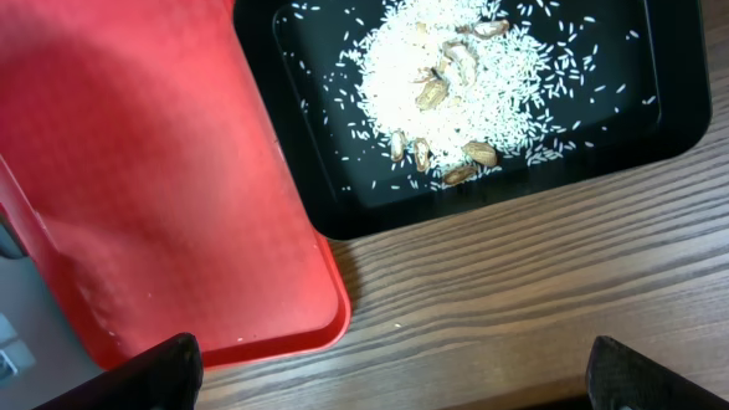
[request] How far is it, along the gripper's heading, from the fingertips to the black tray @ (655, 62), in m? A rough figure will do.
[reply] 0.21 m
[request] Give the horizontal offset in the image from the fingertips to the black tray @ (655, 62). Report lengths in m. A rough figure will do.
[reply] Right: 0.17 m
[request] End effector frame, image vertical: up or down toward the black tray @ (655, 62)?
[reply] Up
